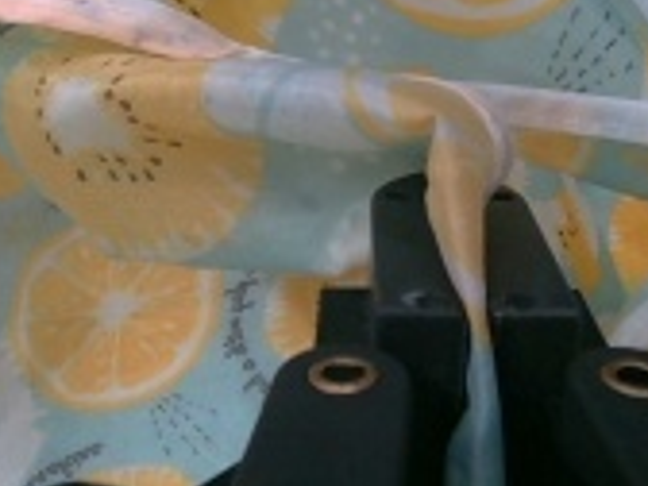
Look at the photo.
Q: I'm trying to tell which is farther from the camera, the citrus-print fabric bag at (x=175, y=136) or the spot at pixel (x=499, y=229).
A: the citrus-print fabric bag at (x=175, y=136)
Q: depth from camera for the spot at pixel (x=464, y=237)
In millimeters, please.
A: 89 mm
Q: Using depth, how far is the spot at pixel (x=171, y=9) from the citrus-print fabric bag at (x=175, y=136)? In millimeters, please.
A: 21 mm
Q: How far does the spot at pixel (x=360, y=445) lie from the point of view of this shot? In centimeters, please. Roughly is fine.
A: 6 cm
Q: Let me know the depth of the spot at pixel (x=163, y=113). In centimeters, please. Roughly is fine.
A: 11 cm
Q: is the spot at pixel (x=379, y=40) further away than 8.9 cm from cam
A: yes
